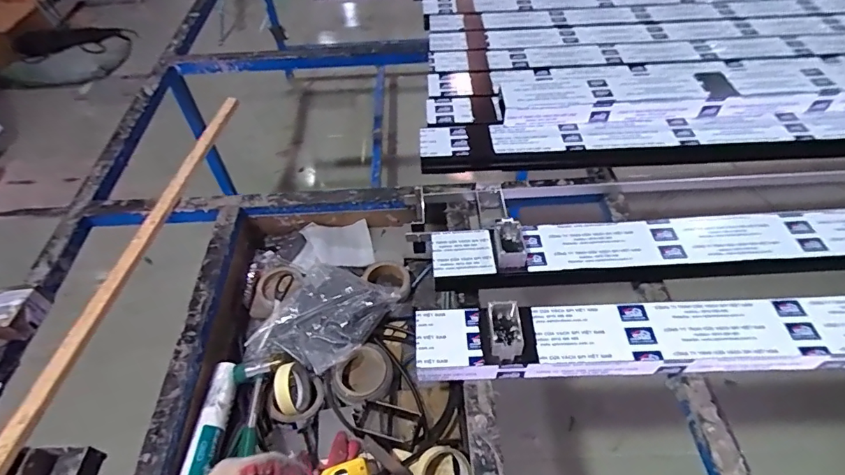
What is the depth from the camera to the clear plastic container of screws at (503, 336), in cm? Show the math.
Edge pixels: (503, 301), (509, 363)
Physical size across the view ≈ 9.6 cm
Size in the image = √((509 - 503)² + (363 - 301)²) = 62 px
Focal length ≈ 460 px
Depth = focal length · physical size / size in the image = 460 · 9.6 / 62 = 71.2 cm
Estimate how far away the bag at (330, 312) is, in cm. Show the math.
Edge pixels: (245, 366), (395, 290)
Physical size across the view ≈ 31.9 cm
Size in the image = √((395 - 245)² + (366 - 290)²) = 168 px
Depth = focal length · physical size / size in the image = 460 · 31.9 / 168 = 87.3 cm
